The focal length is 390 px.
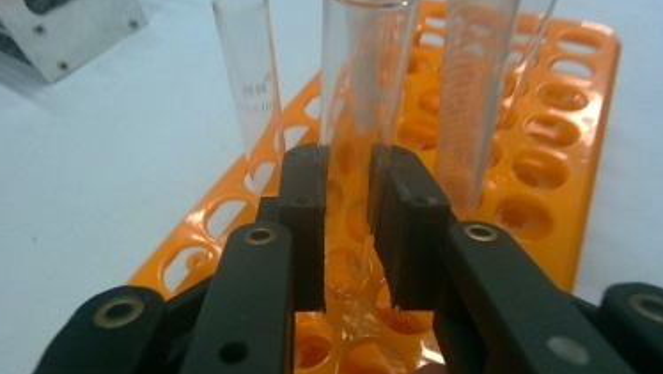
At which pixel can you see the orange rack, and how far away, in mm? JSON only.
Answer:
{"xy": [564, 119], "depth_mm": 155}

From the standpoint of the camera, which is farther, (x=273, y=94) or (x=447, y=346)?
(x=273, y=94)

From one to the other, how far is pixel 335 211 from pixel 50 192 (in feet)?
0.69

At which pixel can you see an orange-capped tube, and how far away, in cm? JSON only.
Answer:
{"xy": [479, 82], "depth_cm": 10.4}

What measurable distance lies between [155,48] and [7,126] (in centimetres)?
12.0

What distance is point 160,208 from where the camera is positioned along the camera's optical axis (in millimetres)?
205

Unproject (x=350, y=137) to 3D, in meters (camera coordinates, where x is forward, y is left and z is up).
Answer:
(0.081, -0.004, 0.010)

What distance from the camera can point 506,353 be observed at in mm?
54

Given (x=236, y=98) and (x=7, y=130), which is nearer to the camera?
(x=236, y=98)

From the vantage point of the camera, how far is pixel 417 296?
84mm

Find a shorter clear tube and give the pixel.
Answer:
(249,82)

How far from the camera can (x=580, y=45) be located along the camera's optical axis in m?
0.19

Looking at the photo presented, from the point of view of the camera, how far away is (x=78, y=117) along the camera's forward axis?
26.0cm

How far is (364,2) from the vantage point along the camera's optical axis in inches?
2.63

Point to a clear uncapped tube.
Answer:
(367,75)

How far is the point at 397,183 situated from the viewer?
8.5 centimetres

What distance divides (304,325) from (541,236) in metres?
0.08

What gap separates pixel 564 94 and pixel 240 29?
141mm

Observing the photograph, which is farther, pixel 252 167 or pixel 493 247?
pixel 252 167

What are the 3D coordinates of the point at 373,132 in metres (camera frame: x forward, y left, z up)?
(0.080, -0.009, 0.011)

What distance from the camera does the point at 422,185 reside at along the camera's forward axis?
8.5 cm
